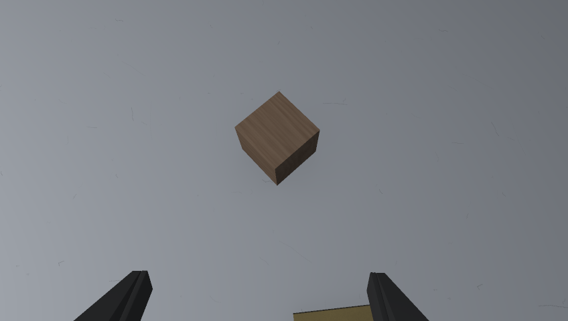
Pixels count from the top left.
[request] Left of the end effector or right of it, where's point x=453, y=180?
[reply] right
[request] How far in front of the tool tip does the block at pixel x=278, y=137 sit along the approach axis, ignoring sideways offset?
[reply] 0.11 m
[request] How much left-right adjustment before the fingers are lined up with point x=358, y=117?
[reply] right by 0.07 m
[request] Relative to my gripper, is point x=536, y=112 on the left or the right?
[reply] right
[request] If we only count the gripper's forward direction, how far is point x=453, y=180 from the fingertips?
[reply] 0.12 m
[request] how far till the fingertips are even with point x=536, y=112
[reply] 0.16 m
